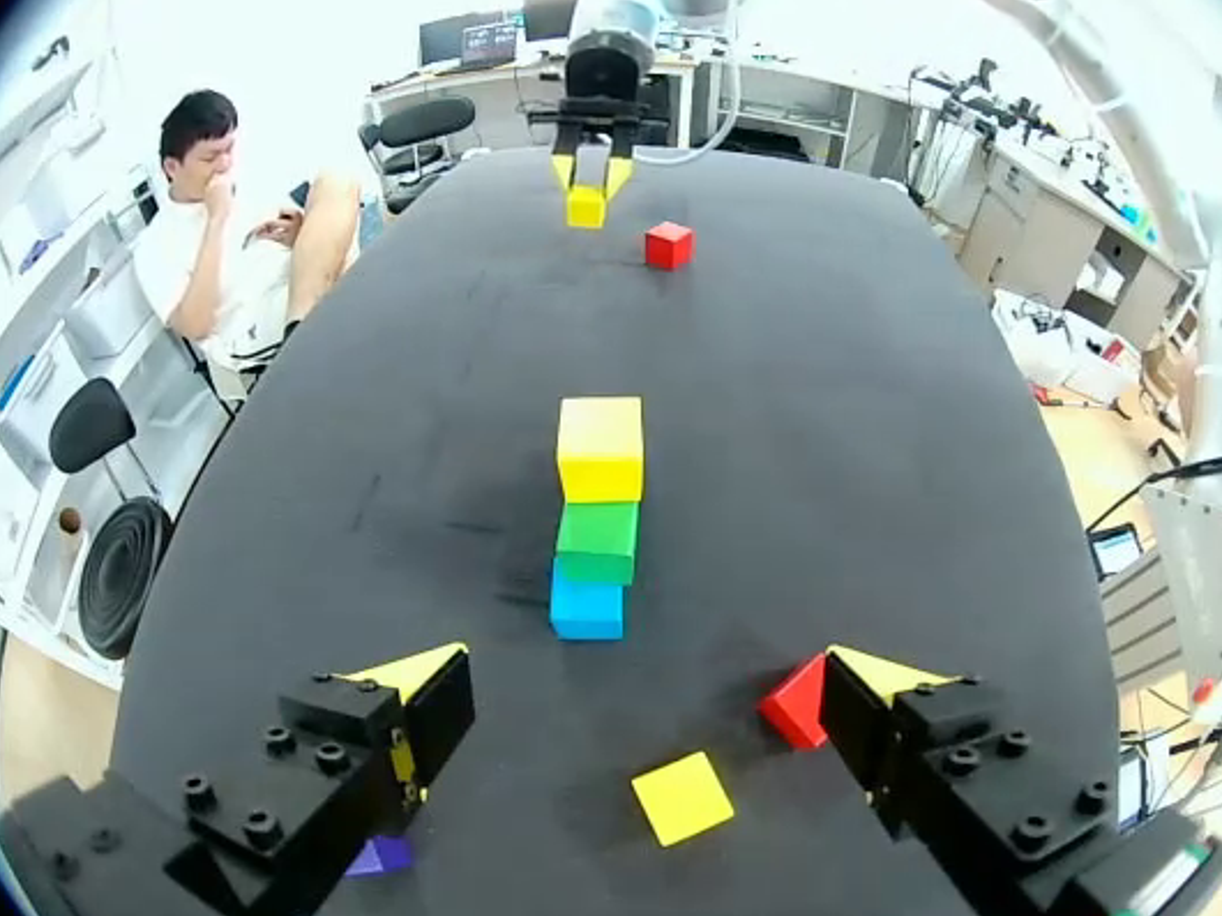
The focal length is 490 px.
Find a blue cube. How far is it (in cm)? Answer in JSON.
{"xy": [584, 605], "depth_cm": 20.0}
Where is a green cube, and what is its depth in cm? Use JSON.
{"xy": [600, 534], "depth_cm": 18.8}
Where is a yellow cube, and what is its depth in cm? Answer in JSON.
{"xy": [681, 794], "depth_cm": 15.8}
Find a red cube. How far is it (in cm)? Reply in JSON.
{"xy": [672, 241], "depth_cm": 37.4}
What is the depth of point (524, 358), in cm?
33.1
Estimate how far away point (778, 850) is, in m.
0.16
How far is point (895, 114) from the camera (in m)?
1.79
